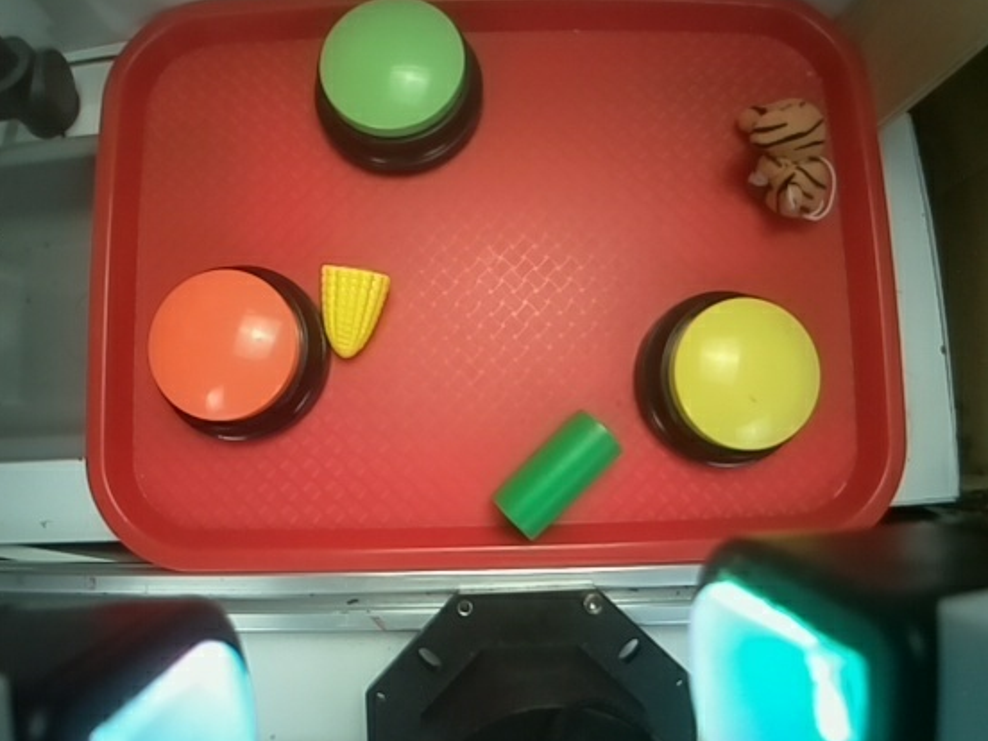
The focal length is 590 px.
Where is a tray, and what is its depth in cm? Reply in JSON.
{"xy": [595, 206], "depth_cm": 30.5}
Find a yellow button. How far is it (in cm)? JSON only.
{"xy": [745, 360], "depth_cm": 26.1}
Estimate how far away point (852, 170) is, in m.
0.30
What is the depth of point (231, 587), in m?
0.29
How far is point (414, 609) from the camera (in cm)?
28.8
